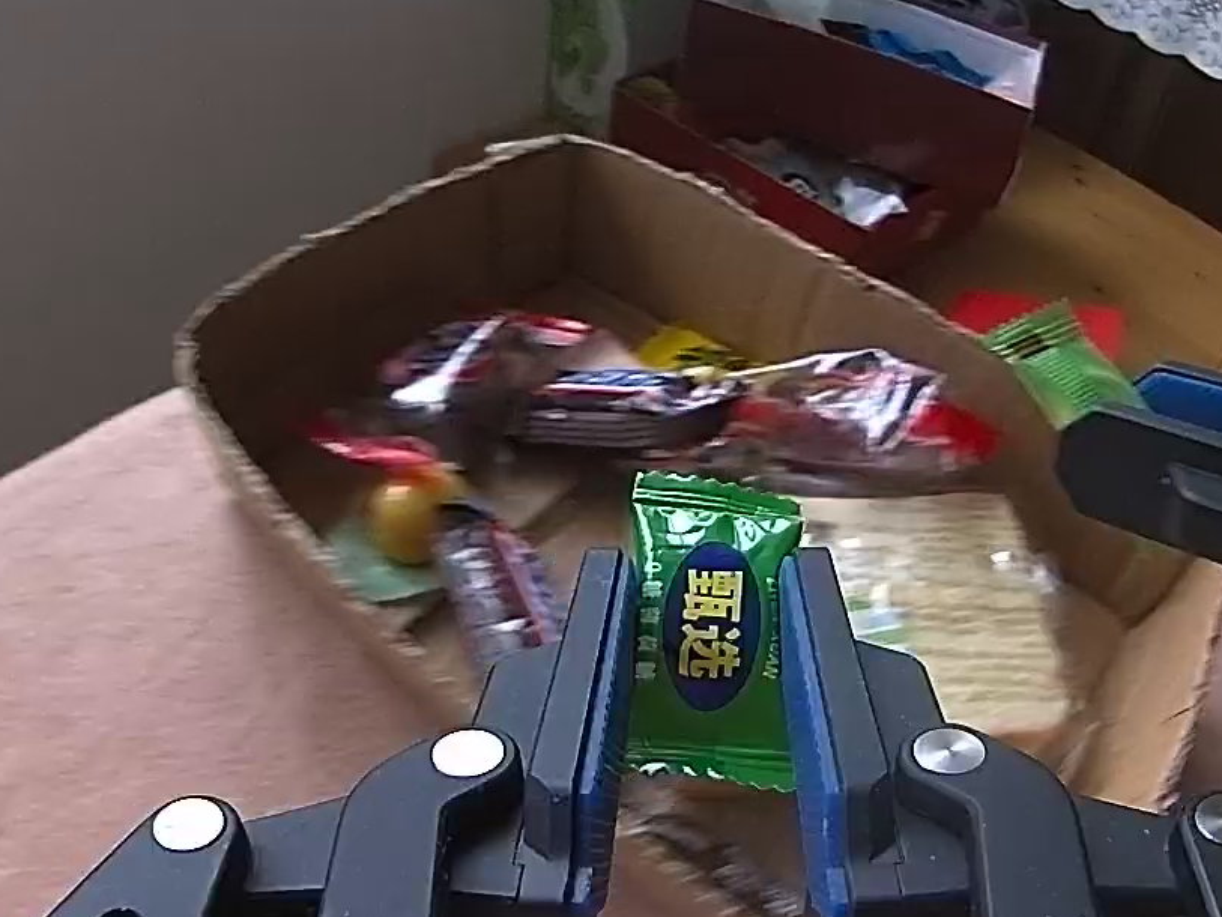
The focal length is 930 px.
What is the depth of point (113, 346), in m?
0.689
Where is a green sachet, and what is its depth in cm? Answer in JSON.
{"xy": [711, 543], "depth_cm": 12.6}
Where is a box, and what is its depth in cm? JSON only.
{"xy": [762, 68], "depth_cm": 77.4}
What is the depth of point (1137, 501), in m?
0.129
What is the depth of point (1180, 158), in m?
1.301
